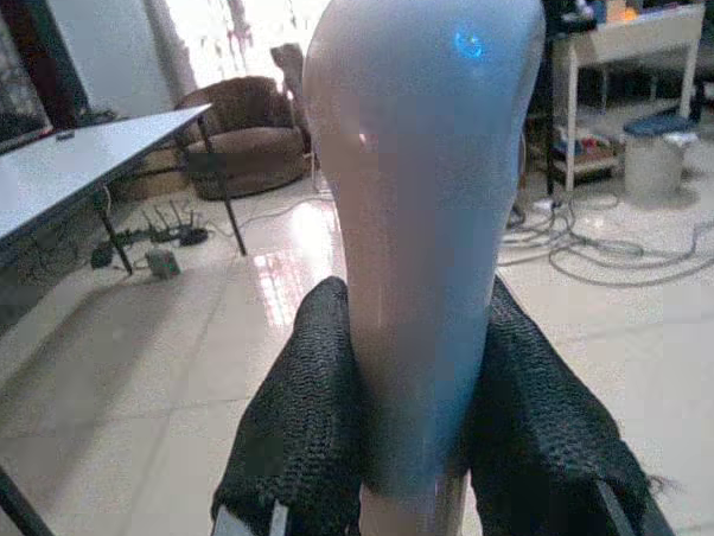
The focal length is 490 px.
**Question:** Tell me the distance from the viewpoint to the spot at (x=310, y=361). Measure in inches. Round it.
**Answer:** 3 in

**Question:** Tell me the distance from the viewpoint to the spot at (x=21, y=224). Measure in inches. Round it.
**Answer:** 34 in

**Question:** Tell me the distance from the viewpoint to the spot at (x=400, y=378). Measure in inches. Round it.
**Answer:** 3 in

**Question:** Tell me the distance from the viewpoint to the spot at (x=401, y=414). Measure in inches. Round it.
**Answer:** 3 in

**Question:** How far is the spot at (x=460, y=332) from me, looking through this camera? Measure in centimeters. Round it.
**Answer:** 6 cm

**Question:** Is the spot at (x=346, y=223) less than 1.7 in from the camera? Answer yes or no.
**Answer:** No

